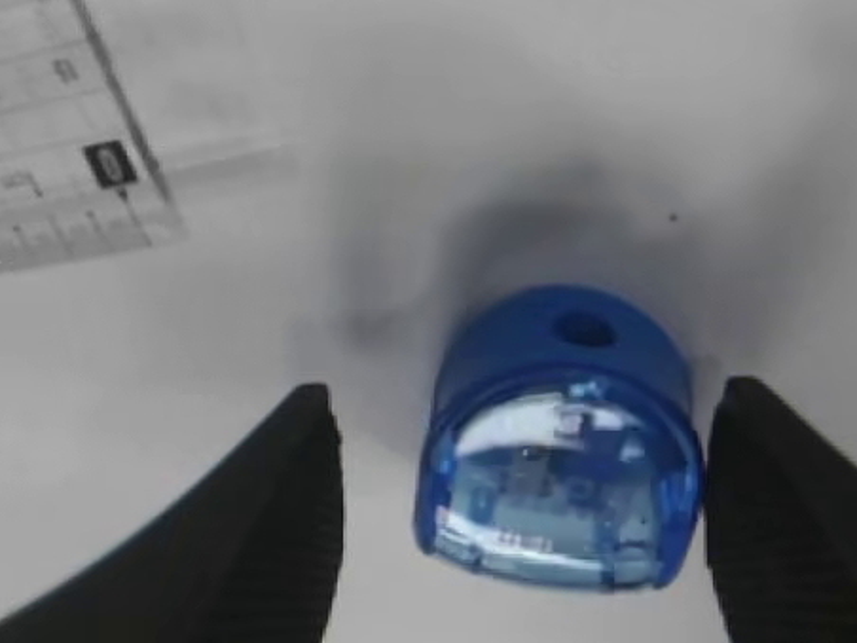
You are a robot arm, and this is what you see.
(1) Please work out how wide the sharpener is. Report lengths in centimeters. Just the number.
Solution: 3.5
(2) Give the depth of the sharpener relative to the camera. Report lengths in centimeters. Just the number.
Solution: 11.5
